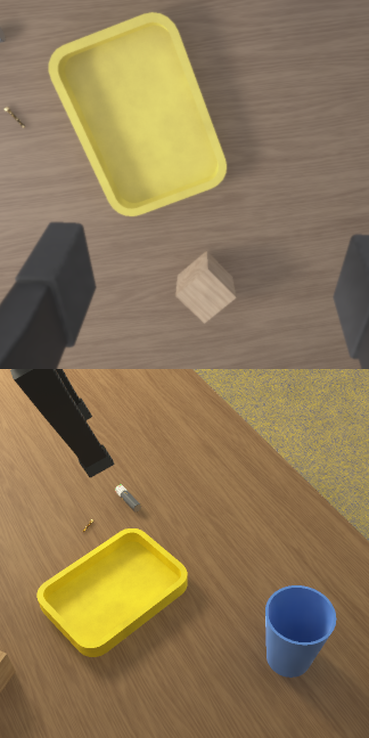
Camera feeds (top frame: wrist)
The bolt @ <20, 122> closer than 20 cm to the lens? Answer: no
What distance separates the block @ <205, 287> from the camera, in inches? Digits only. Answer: 15.0
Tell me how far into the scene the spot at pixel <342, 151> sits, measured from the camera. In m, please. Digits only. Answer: 0.385
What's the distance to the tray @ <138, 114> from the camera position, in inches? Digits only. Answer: 14.9
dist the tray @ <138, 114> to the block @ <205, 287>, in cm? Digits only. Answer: 18.5
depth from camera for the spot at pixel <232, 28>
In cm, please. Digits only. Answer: 35.9
